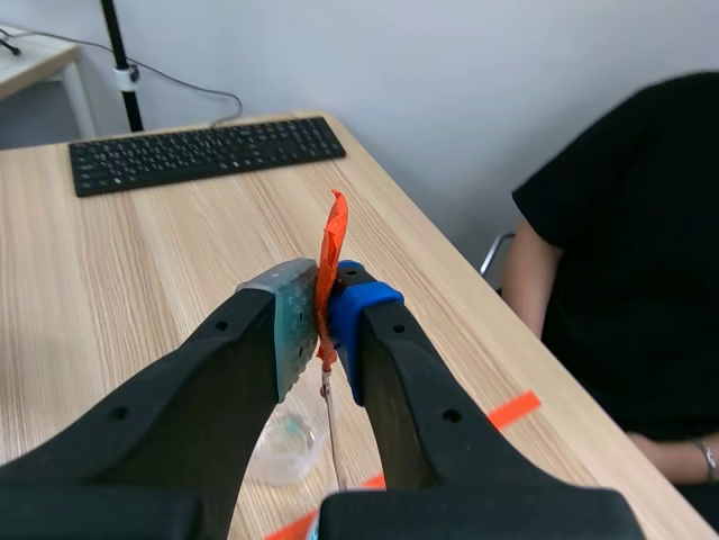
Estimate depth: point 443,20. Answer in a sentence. The z-distance from the camera to point 443,20 is 73.2 centimeters.
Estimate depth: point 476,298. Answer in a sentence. The z-distance from the camera to point 476,298 is 60.3 centimeters.
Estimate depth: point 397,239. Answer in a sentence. The z-distance from the camera to point 397,239 is 66.1 centimeters.
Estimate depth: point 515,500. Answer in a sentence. The z-distance from the camera to point 515,500 is 4.6 centimeters.
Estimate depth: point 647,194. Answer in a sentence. The z-distance from the camera to point 647,194 is 56.4 centimeters.
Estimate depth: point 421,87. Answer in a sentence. The z-distance from the camera to point 421,87 is 81.5 centimeters.
